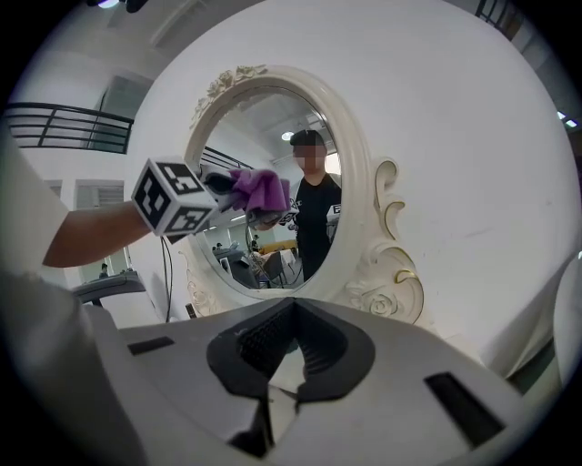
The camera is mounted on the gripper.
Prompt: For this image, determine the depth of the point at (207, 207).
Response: ~157 mm

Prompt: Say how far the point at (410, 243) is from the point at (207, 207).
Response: ~293 mm

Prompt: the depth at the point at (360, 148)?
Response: ~180 mm

